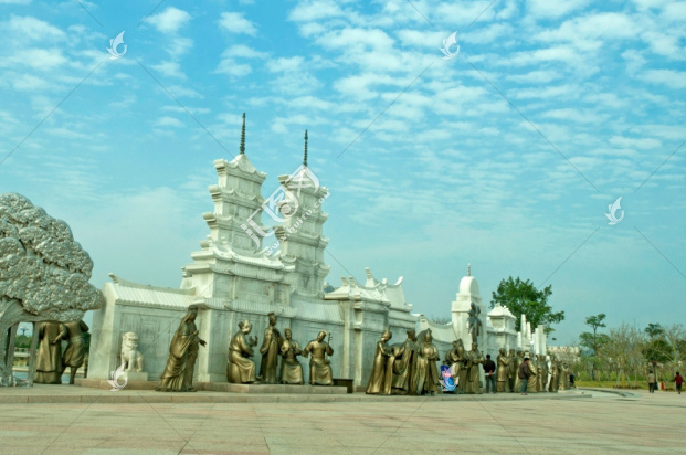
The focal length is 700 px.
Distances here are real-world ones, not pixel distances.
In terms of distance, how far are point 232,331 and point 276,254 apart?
370cm

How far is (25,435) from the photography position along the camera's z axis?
7.31m

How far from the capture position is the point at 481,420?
1347 centimetres

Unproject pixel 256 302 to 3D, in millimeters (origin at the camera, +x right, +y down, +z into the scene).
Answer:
(-2670, 2305, 21495)

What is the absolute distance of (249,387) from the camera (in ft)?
62.2

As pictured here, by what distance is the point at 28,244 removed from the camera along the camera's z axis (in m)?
15.4

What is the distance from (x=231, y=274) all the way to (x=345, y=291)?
19.2 ft

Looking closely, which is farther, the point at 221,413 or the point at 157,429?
the point at 221,413

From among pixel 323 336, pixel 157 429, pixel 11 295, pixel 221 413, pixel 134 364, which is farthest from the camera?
pixel 323 336

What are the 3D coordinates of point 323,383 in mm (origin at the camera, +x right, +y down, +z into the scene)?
(-638, 4860, 21886)

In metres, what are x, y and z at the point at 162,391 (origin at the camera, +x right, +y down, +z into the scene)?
(-4.50, 4.10, 17.26)

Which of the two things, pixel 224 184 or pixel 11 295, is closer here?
pixel 11 295

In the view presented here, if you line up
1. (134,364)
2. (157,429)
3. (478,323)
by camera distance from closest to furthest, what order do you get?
(157,429)
(134,364)
(478,323)

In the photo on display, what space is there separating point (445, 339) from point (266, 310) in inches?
470

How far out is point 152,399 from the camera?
14.9 m

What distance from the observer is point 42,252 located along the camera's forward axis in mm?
15561

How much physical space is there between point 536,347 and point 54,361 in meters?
31.7

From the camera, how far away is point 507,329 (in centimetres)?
3749

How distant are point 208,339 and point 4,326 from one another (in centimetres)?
597

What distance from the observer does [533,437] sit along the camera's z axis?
32.8 feet

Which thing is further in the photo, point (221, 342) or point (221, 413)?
point (221, 342)

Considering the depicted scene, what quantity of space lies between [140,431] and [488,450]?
13.6 ft

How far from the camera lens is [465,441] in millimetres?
9058
